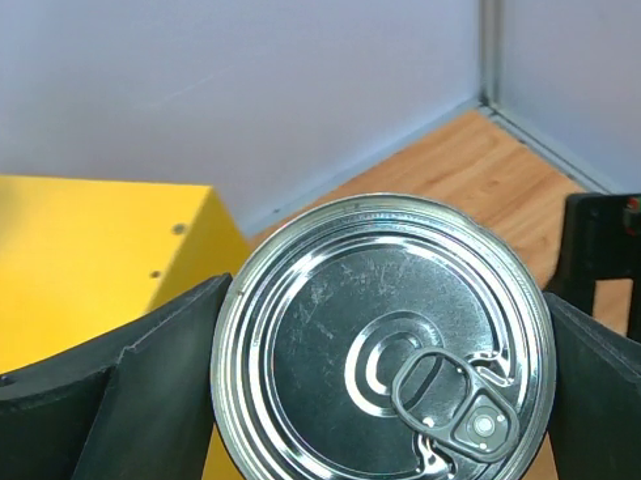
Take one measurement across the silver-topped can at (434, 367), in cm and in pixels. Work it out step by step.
Real size ≈ 8.1 cm
Edge pixels: (211, 367), (556, 367)
Apparent size = 556 − 211 = 345 px
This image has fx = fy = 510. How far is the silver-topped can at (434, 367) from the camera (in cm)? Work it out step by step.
Distance from the camera = focal length × real size ÷ apparent size = 510 × 8.1 ÷ 345 = 12.0 cm
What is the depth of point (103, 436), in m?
0.076
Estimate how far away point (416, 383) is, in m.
0.114
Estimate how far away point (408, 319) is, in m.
0.119
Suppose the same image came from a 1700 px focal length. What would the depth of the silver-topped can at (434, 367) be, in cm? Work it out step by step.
Distance from the camera = focal length × real size ÷ apparent size = 1700 × 8.1 ÷ 345 = 39.9 cm
